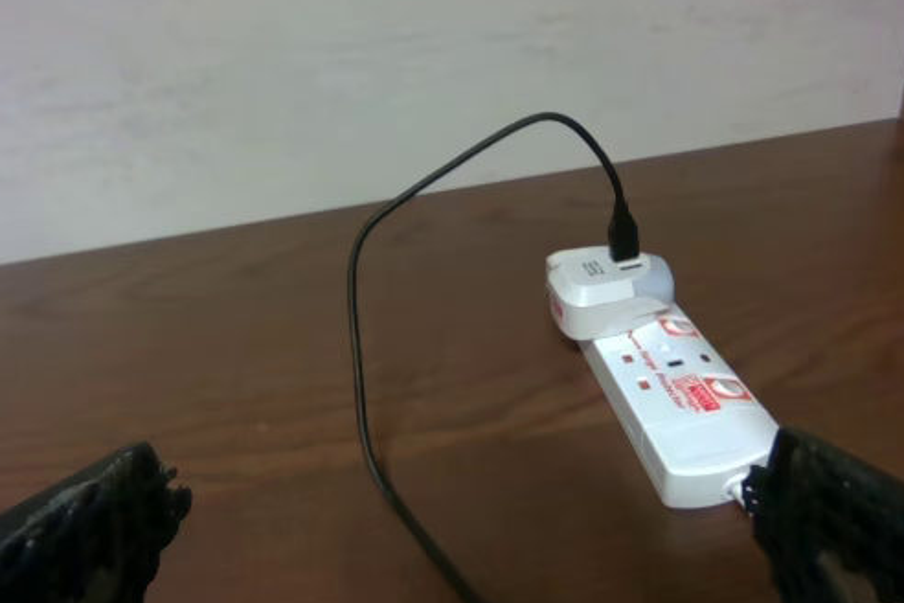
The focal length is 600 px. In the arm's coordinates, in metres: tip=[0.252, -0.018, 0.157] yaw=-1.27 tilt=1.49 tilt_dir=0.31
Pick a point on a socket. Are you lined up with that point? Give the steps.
Socket: pixel (667, 388)
Going straight down, the gripper lands: below the picture
Error right in the picture ~ 0.092 m
Error up in the picture ~ 0.172 m
Picture right, in the arm's axes = (cos(yaw), sin(yaw)) = (cos(-1.27), sin(-1.27)) = (0.296, -0.955)
Picture up, in the arm's axes = (-sin(yaw), cos(yaw)) = (0.955, 0.296)
Move = error right * picture right + error up * picture up = 0.092 * (0.296, -0.955) + 0.172 * (0.955, 0.296) = (0.191, -0.037) m
Goal = tip + move = (0.252, -0.018) + (0.191, -0.037) = (0.443, -0.055) m
Length of the move = sqrt(0.191**2 + (-0.037)**2) = 0.195 m
Lined up (within 0.02 m)? 0.195 >= 0.02, so no
